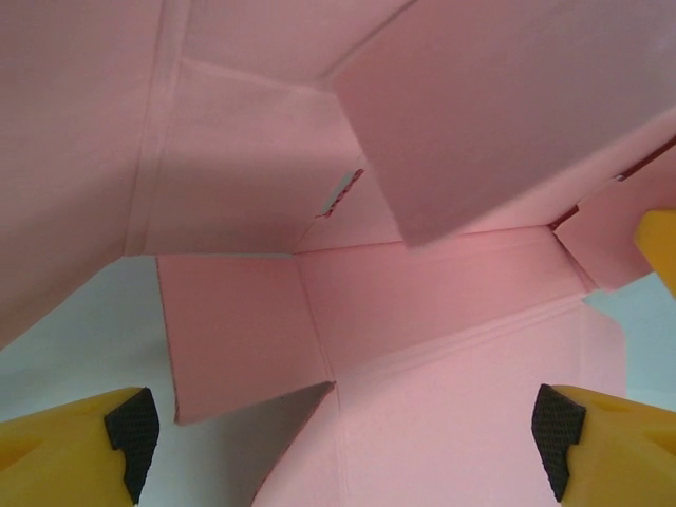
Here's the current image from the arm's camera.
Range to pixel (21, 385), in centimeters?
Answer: Approx. 11.4 cm
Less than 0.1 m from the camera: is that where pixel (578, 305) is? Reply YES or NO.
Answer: NO
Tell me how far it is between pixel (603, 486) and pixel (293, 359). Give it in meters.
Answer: Approx. 0.069 m
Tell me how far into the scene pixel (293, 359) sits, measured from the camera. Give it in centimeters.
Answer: Approx. 10.7 cm
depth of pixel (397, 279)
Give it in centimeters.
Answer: Approx. 13.7 cm
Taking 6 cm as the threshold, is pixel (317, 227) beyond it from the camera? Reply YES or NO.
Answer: YES
